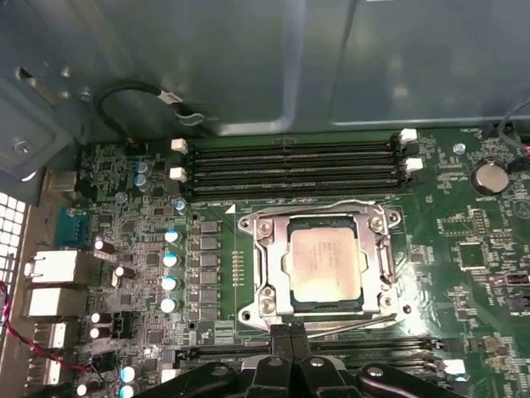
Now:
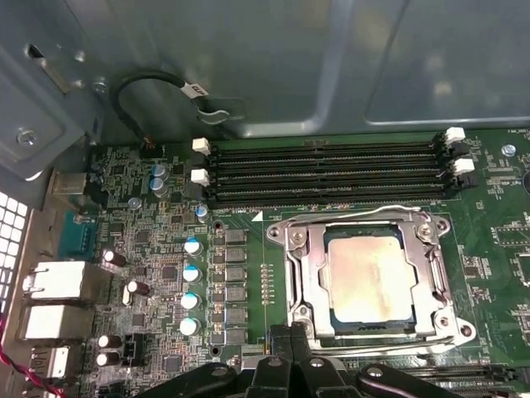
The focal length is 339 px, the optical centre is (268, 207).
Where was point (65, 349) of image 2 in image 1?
[63, 324]
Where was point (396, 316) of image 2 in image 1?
[347, 297]
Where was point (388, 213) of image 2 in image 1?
[346, 206]
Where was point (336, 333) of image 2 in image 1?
[295, 311]
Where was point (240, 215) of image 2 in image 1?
[215, 208]
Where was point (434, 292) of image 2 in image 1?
[381, 276]
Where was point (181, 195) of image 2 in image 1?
[162, 189]
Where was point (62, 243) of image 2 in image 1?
[57, 234]
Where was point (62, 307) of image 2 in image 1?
[59, 289]
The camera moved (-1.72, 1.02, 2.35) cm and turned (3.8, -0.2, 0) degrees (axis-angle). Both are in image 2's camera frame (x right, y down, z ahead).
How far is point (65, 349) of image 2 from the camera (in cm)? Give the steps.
Same point in image 1: (63, 324)
Lens distortion: small
With the camera's turn undone = (63, 324) rotated by (-3.8, 0.2, 0) degrees = (59, 350)
Shift in x = 59 − 65 = -6 px, too small to triangulate
Estimated depth ≈ 15.6 cm
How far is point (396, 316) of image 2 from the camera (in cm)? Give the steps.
Same point in image 1: (347, 297)
Lens distortion: small
With the camera's turn undone = (347, 297) rotated by (-3.8, 0.2, 0) degrees = (350, 322)
Shift in x = 350 − 396 = -46 px
Pixels from centre = 350 − 268 = 82 px
Depth = (focal length × move right − pixels from centre × move ahead) ÷ shift = (339 × (-1.72) − 82 × 2.35) ÷ (-46) = (-583.08 − 192.7) ÷ (-46) = -775.78 ÷ (-46) = 16.9 cm
